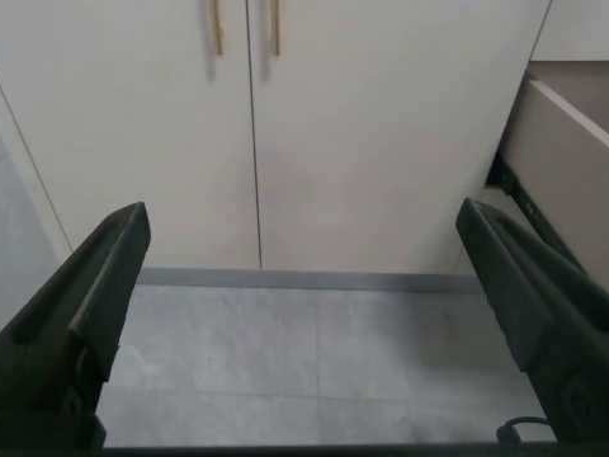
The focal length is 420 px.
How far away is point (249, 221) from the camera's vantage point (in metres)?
0.778

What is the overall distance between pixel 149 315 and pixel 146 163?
1.198 ft

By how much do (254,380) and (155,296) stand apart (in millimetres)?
297

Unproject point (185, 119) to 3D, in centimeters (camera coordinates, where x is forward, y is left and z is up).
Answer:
(64.1, 18.7, 17.0)

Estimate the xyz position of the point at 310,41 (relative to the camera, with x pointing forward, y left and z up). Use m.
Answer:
(0.580, -0.006, 0.259)

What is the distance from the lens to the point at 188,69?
1.945 ft

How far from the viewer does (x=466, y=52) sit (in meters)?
0.601

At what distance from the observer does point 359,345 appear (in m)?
0.869

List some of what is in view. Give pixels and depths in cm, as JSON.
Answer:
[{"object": "cabinet doors", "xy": [379, 127], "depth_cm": 66.7}, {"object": "floor", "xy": [289, 343], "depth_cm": 86.4}]

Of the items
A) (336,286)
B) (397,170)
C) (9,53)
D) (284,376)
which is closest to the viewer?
(9,53)

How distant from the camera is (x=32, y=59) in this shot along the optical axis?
567 millimetres

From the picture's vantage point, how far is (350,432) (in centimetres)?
75.0

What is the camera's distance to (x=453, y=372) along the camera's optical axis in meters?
0.841

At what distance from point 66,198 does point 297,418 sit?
578mm

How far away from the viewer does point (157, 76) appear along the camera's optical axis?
59.6 cm

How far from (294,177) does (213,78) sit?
0.210 m

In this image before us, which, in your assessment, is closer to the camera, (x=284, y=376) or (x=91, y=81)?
(x=91, y=81)

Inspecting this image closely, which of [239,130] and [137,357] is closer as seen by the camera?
[239,130]
